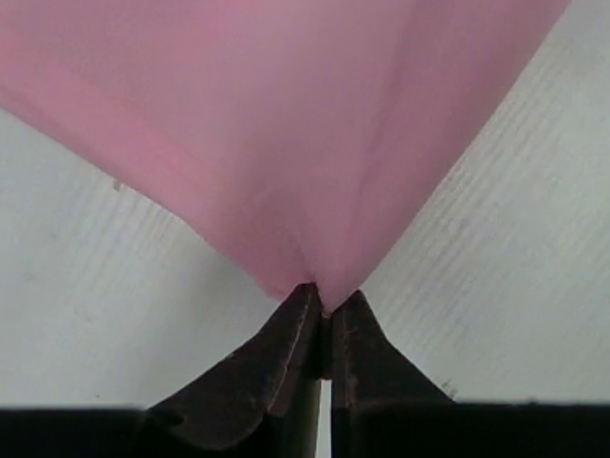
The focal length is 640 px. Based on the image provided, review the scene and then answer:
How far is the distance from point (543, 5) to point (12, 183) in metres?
0.170

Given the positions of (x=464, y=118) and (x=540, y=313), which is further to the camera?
(x=540, y=313)

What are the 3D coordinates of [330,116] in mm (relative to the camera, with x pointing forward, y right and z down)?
(191, 8, -34)

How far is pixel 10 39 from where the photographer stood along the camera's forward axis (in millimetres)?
190

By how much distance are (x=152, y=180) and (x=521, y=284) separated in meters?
0.123

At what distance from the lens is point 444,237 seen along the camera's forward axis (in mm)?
204

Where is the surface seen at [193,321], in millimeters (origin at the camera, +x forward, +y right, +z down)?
(215, -37, 31)

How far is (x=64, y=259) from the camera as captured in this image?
0.211m

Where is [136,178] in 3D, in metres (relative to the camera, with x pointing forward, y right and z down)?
(0.201, -0.052, -0.016)

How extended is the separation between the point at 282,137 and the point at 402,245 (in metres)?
0.052

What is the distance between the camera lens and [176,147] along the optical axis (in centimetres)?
19.5

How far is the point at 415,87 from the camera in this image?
0.613 feet

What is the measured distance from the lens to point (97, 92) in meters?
0.192

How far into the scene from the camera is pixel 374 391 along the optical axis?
3.32 inches

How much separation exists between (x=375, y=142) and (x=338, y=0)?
42 millimetres

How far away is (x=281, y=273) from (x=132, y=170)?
0.056 m

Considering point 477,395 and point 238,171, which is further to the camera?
point 477,395

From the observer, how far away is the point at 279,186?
19.5 centimetres

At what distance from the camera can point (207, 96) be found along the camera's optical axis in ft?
0.625

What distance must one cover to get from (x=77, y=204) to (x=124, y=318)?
4.1 cm
